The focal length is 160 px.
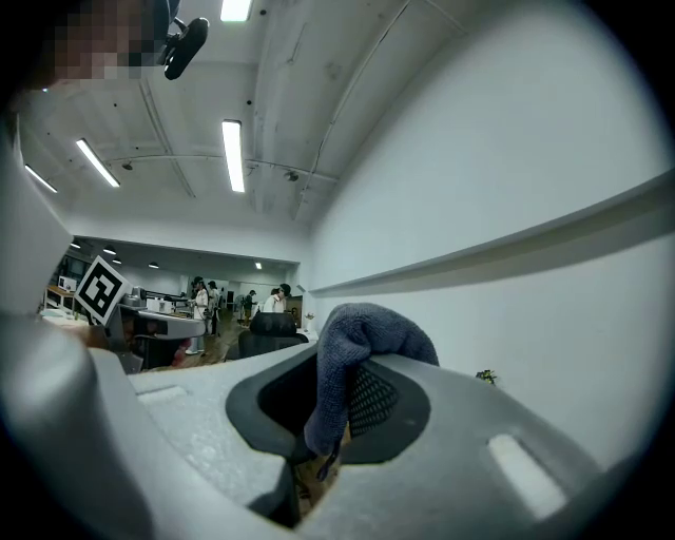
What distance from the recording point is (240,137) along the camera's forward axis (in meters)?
1.285

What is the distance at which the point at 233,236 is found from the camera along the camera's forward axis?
291.5cm

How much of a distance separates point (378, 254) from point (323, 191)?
1.866 meters

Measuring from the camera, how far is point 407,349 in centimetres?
8.5

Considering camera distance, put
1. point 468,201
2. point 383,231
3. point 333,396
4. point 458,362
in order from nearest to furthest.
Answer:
point 333,396
point 468,201
point 458,362
point 383,231

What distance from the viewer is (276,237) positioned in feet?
10.713

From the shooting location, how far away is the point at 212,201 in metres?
2.838

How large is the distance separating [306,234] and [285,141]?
6.518 ft

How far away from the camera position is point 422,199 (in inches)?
34.55

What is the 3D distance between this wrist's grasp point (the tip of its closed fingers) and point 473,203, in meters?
0.890

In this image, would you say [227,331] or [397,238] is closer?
[397,238]

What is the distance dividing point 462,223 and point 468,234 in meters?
0.070

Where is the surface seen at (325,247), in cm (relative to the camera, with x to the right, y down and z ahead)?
(-15.7, -31.7, 250.3)

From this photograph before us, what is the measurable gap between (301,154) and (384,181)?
5.038 feet

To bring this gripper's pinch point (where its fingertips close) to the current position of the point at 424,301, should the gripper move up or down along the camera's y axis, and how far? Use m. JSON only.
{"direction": "down", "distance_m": 0.174}

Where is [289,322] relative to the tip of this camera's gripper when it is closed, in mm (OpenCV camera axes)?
(-339, 363, 1040)

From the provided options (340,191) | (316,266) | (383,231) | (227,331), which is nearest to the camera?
(383,231)

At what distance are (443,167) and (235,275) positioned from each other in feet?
17.437

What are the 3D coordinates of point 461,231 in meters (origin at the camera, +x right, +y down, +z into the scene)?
(0.611, -0.174, 0.644)

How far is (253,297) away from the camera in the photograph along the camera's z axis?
440.3 centimetres

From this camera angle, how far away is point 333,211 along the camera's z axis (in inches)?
92.16

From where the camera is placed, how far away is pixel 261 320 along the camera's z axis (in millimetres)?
1103

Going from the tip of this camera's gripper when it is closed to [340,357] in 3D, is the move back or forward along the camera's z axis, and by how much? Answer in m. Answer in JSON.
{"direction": "back", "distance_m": 0.031}

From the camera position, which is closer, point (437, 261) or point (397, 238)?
point (437, 261)

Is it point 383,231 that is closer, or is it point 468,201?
point 468,201

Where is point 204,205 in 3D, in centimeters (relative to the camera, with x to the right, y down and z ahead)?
(-285.1, -135.4, 275.9)

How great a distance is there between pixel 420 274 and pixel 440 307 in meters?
0.267
